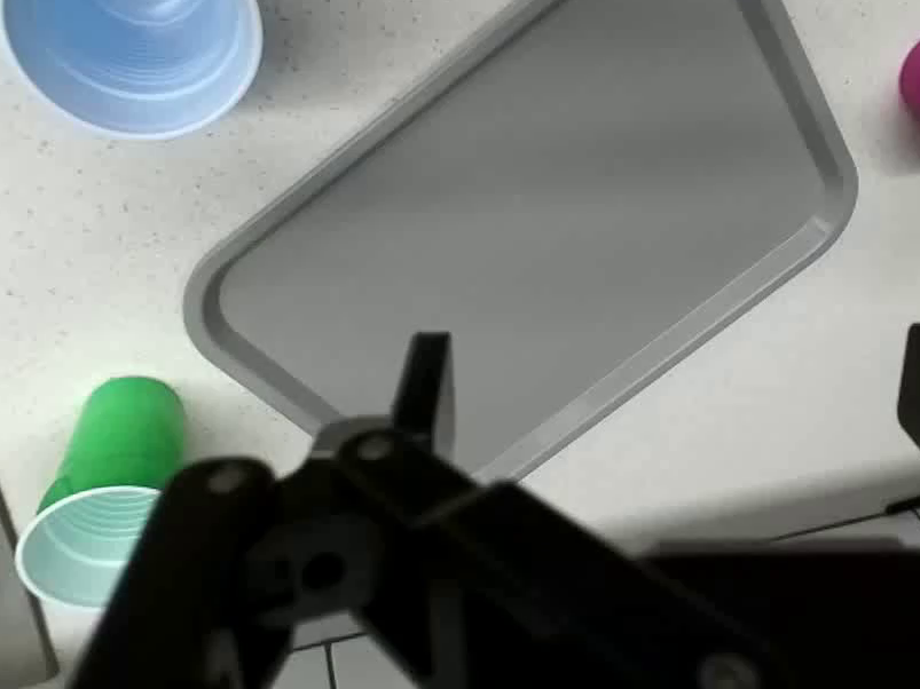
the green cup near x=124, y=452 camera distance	45.4 centimetres
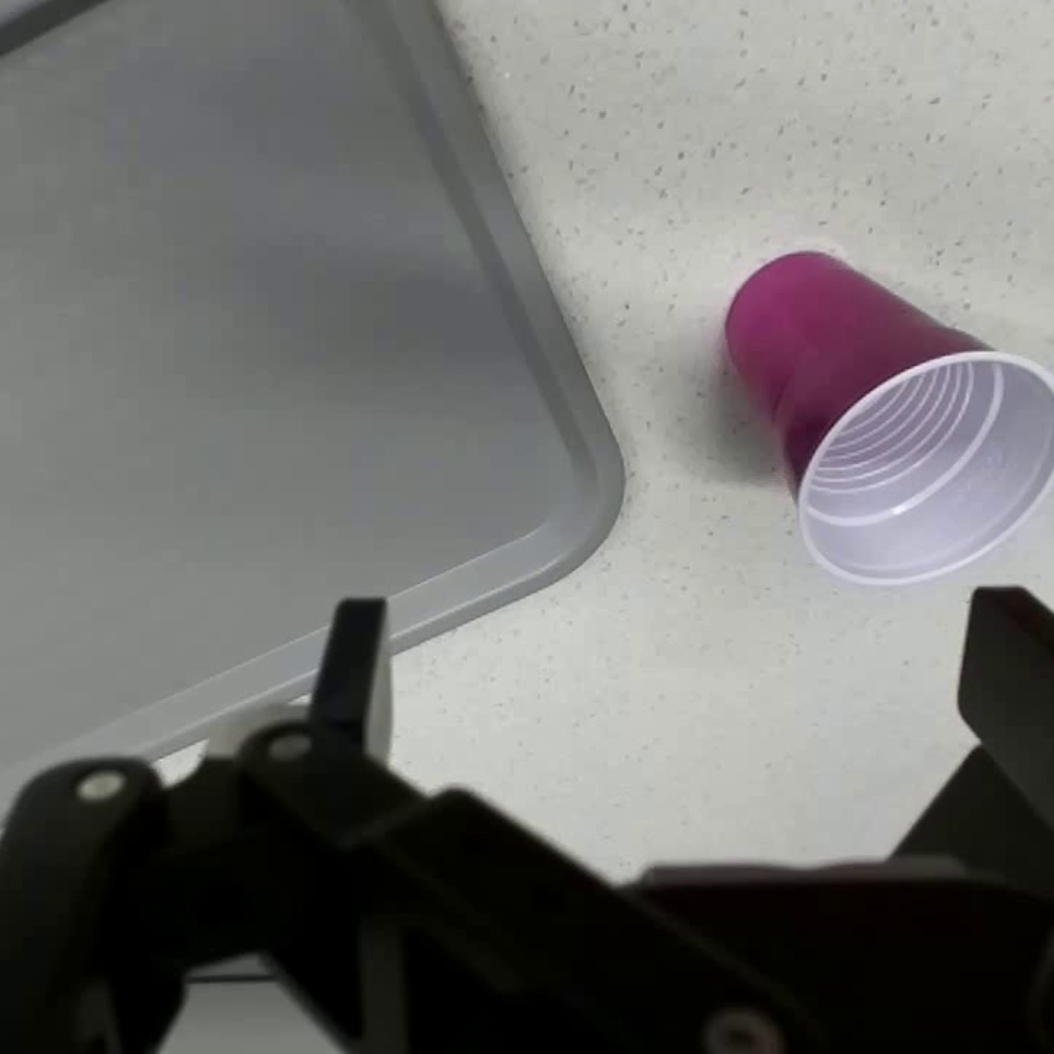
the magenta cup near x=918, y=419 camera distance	39.5 centimetres
